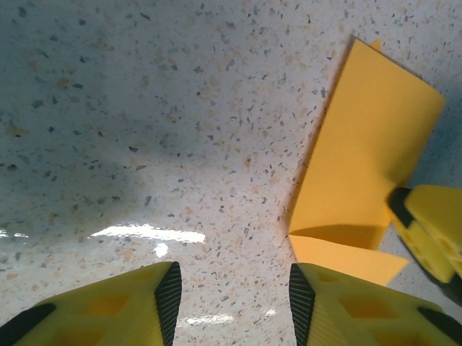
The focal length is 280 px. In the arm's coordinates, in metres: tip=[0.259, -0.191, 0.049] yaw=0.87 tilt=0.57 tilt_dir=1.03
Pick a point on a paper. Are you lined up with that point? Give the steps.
Paper: at (382, 114)
Going straight down, the gripper lands at: (188, 221)
Gap right in the picture ≈ 0.124 m
Gap up in the picture ≈ 0.036 m
Picture right, in the arm's axes = (cos(yaw), sin(yaw)) = (cos(0.87), sin(0.87)) = (0.645, 0.764)
Picture up, in the arm's axes = (-sin(yaw), cos(yaw)) = (-0.764, 0.645)
Move = gap right * picture right + gap up * picture up = 0.124 * (0.645, 0.764) + 0.036 * (-0.764, 0.645) = (0.052, 0.118) m
Target = tip + move = (0.259, -0.191) + (0.052, 0.118) = (0.311, -0.073) m
Length of the move = sqrt(0.052^2 + 0.118^2) = 0.129 m
Lined up (within 0.02 m)? 0.129 >= 0.02, so no
